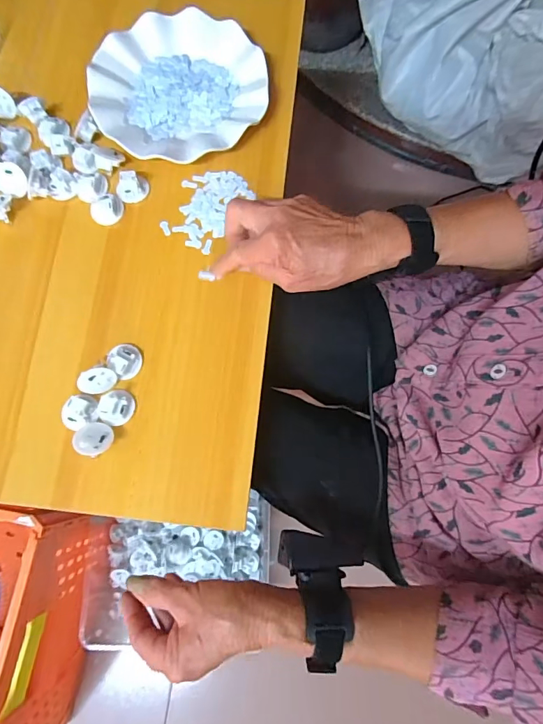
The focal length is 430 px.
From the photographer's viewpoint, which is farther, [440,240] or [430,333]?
[430,333]

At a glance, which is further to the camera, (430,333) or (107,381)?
(430,333)

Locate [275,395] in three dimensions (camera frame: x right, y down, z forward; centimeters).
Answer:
(0.4, 4.0, 49.7)

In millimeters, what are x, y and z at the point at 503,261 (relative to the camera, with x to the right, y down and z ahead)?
(208, -90, 381)

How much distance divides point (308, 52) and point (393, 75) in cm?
26.3

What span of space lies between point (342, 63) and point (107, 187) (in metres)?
0.861

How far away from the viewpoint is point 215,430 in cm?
39.5

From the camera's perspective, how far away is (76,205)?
1.451 ft

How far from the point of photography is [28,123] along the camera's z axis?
46.2 centimetres

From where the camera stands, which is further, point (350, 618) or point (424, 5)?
point (424, 5)

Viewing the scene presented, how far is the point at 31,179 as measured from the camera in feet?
1.385

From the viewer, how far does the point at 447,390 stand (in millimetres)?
390

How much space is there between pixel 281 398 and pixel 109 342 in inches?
7.86

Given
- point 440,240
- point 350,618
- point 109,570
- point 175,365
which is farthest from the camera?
point 109,570

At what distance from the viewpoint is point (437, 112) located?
85.0 centimetres

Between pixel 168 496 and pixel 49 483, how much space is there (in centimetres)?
10.2

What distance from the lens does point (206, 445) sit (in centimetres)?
39.0

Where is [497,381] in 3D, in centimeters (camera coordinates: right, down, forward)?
(17.5, 1.5, 33.1)

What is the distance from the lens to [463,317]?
1.371ft

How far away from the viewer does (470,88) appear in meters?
0.803

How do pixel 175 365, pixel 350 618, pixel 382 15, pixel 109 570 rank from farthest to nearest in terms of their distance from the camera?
pixel 382 15 > pixel 109 570 > pixel 175 365 > pixel 350 618

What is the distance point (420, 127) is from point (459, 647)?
92.2 centimetres

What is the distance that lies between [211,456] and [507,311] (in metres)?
0.278
